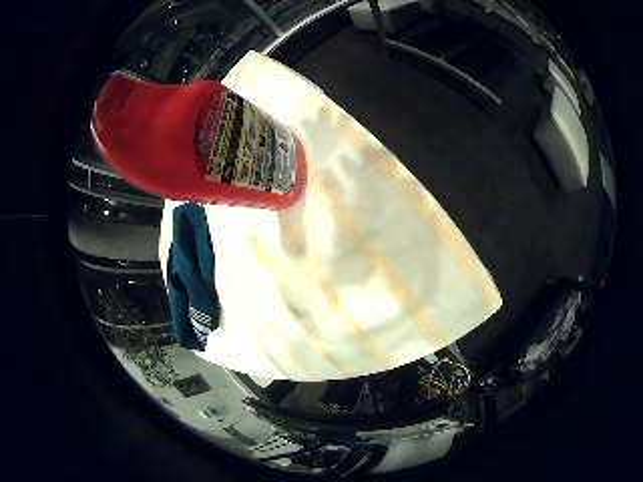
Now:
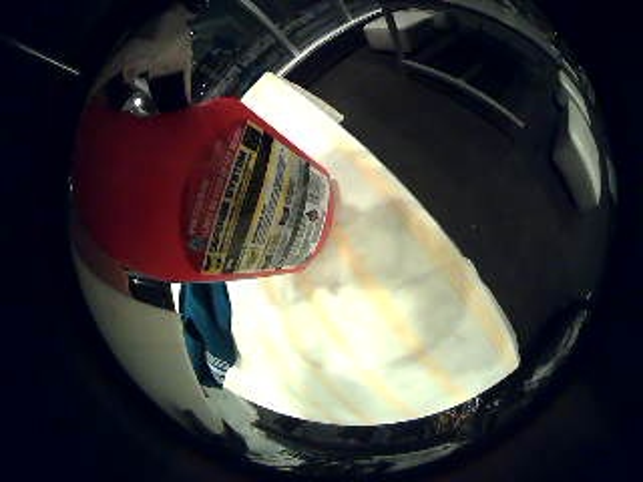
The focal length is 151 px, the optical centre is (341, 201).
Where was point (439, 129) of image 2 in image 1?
[418, 104]
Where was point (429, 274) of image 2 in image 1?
[372, 178]
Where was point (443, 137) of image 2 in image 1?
[421, 111]
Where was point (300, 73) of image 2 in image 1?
[284, 52]
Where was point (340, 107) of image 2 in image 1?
[322, 82]
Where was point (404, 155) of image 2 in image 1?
[384, 128]
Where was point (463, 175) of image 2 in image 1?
[440, 147]
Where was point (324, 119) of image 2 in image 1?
[297, 80]
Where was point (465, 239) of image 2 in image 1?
[442, 207]
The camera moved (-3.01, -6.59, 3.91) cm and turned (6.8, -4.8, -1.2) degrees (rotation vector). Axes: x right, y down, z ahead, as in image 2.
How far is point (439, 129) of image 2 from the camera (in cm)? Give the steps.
Match in image 1: (418, 104)
Lens distortion: too large to triangulate
Depth by eye ≈ 73.5 cm
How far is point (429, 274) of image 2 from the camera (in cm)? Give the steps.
Match in image 1: (372, 178)
Lens distortion: too large to triangulate
Depth by eye ≈ 10.9 cm
